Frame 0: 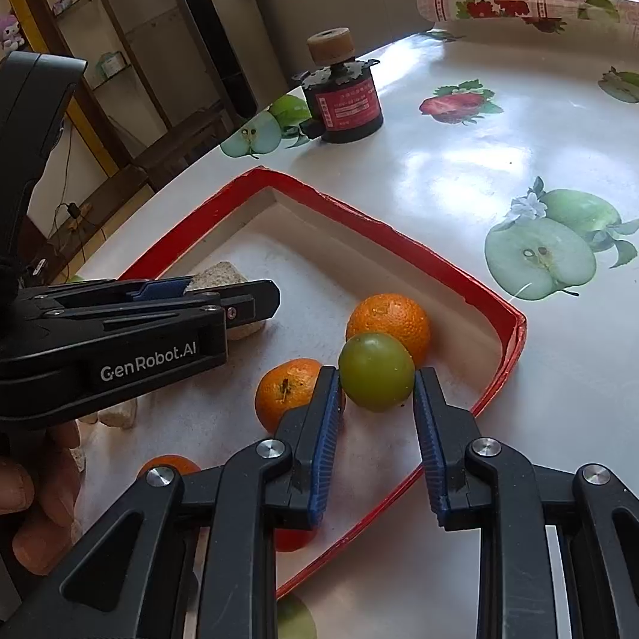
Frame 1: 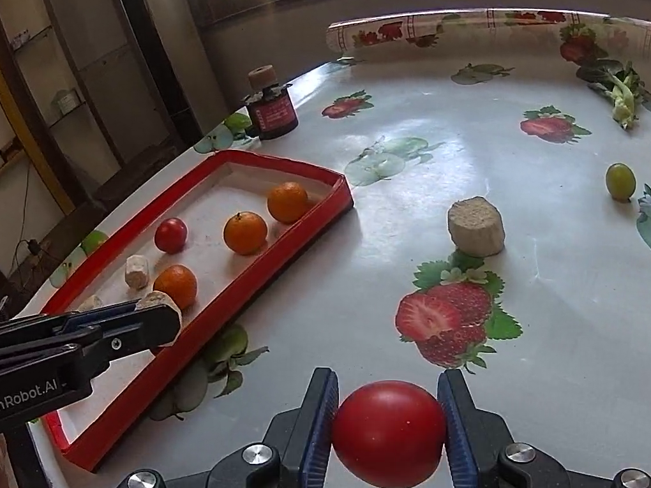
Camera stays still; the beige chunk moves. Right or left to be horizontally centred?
left
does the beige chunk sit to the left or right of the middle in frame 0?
left
